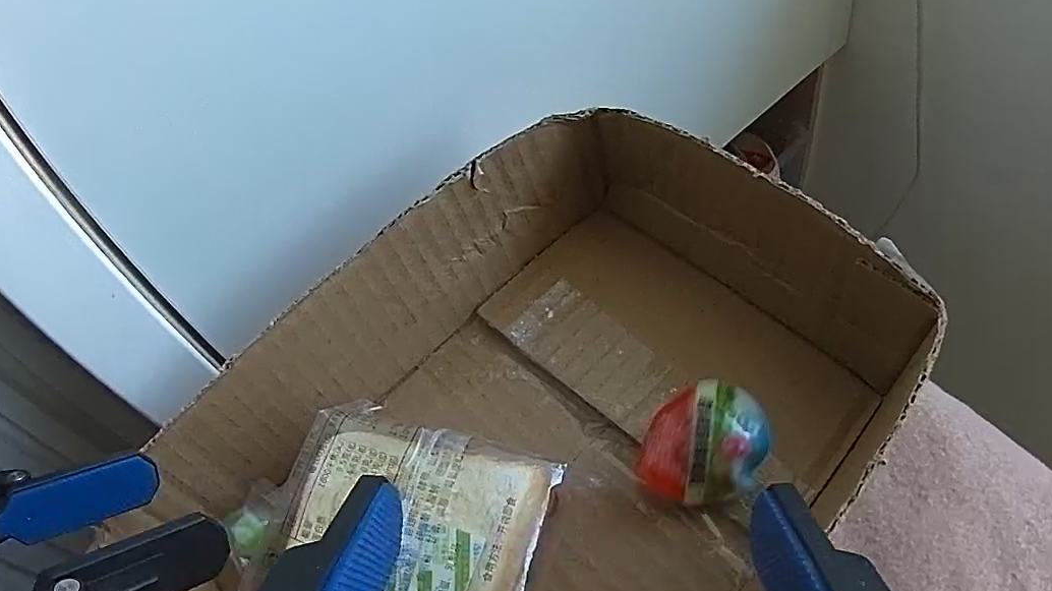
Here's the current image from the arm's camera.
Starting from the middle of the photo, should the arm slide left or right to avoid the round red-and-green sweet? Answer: left
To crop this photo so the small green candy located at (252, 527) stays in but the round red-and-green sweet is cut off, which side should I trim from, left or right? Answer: right
